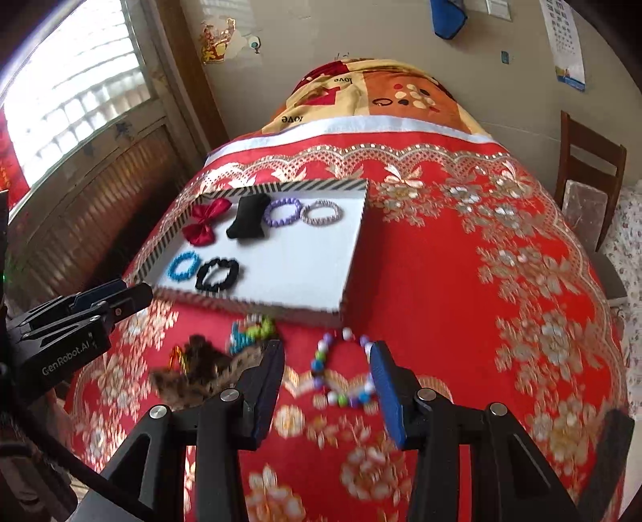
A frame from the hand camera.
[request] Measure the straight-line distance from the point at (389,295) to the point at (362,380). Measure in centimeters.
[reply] 9.5 cm
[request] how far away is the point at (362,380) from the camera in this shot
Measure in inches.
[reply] 8.1 in
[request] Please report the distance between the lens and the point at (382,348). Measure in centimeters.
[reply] 11.1 cm
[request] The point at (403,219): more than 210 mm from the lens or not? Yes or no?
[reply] yes
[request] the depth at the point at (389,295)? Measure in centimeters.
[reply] 25.5 cm
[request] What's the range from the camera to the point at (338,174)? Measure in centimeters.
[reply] 42.3 cm
